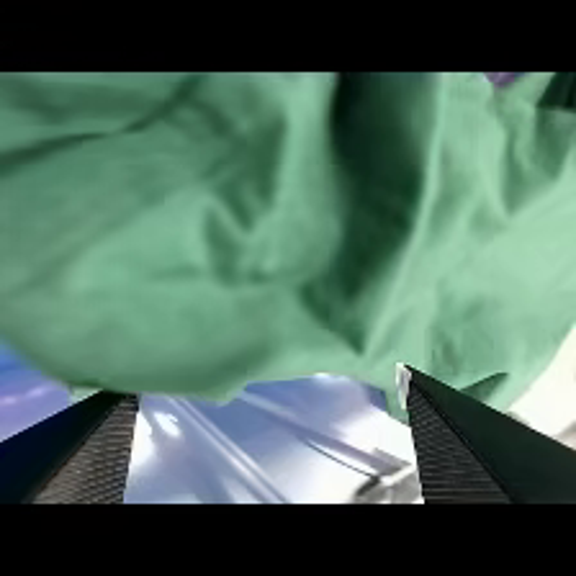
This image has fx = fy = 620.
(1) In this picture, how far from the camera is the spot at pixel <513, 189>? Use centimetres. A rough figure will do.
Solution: 38 centimetres
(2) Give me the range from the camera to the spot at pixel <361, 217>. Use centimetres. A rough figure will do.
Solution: 31 centimetres
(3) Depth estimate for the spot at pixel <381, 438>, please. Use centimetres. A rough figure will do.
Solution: 46 centimetres
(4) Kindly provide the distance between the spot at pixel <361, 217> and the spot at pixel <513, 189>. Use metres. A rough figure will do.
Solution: 0.12 metres
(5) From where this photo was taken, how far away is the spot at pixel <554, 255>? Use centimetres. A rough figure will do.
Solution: 45 centimetres
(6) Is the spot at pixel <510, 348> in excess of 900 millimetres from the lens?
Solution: no
